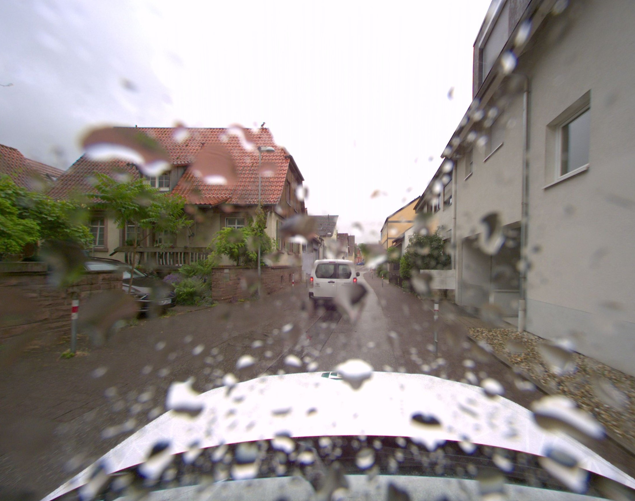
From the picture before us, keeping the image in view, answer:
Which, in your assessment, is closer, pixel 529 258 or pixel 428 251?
pixel 529 258

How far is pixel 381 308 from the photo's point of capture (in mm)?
9933

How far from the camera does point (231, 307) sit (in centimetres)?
989

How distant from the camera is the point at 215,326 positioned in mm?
6954

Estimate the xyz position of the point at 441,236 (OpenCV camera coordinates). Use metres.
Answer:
(5.78, -0.61, 12.62)

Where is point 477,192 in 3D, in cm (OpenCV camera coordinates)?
(558, -197, 939)

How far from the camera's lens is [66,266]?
4731 mm

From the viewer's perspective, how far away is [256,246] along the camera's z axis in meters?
11.5

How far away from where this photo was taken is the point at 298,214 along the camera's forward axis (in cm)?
2051

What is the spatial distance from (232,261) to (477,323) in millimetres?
8692

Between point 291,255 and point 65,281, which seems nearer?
point 65,281

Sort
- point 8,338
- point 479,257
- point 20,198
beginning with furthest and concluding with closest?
point 479,257
point 20,198
point 8,338

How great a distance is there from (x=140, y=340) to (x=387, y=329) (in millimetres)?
5268

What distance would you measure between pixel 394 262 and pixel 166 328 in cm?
2931

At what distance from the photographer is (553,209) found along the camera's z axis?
5167 millimetres

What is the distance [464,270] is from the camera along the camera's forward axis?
11552 mm

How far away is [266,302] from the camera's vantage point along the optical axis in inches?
437

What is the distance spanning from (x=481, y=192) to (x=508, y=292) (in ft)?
11.2

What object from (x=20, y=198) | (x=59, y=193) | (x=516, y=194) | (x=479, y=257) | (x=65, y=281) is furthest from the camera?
(x=59, y=193)

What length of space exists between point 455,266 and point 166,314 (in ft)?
36.2

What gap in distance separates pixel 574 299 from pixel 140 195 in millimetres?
10053

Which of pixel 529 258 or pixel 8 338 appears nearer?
pixel 8 338

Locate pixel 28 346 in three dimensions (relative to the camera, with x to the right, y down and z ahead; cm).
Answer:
(-492, 164, 515)
